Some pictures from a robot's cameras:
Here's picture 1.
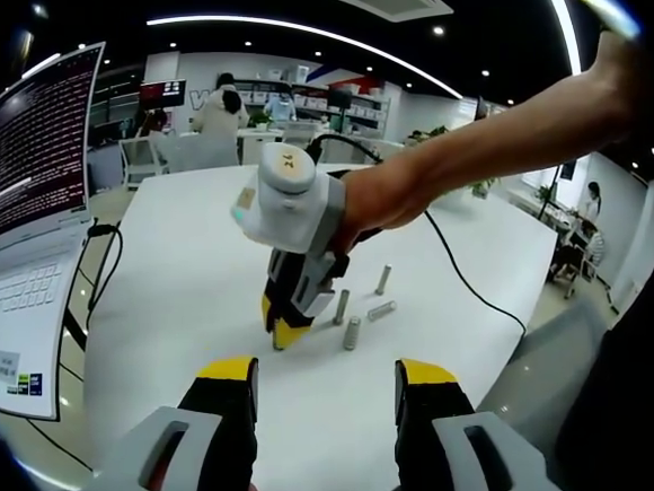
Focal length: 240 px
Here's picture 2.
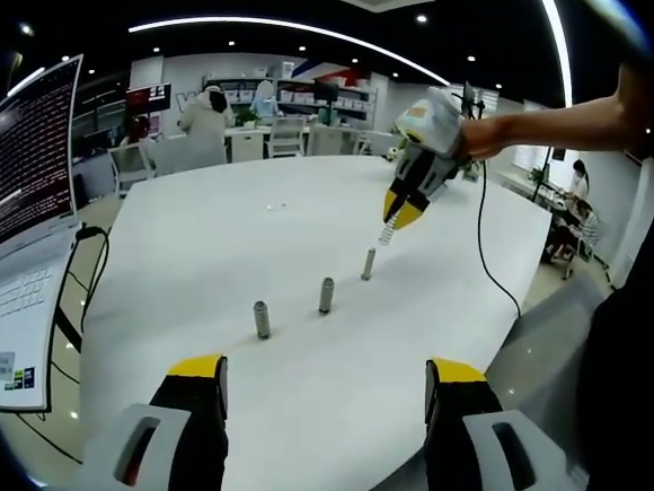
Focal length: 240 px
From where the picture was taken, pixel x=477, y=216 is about 76.5 cm away.
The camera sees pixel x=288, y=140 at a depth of 295.3 cm.
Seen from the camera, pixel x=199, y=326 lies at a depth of 27.5 cm.
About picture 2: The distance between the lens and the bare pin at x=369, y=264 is 38.0 cm.
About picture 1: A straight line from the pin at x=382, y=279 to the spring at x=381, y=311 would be 5.4 cm long.
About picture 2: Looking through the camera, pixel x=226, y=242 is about 45.6 cm away.
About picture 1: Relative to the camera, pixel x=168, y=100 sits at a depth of 215.3 cm.
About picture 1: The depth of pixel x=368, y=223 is 19.2 cm.
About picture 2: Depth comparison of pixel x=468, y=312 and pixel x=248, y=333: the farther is pixel x=468, y=312.
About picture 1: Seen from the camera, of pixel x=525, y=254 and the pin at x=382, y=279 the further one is pixel x=525, y=254.
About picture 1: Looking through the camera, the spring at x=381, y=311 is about 35.3 cm away.
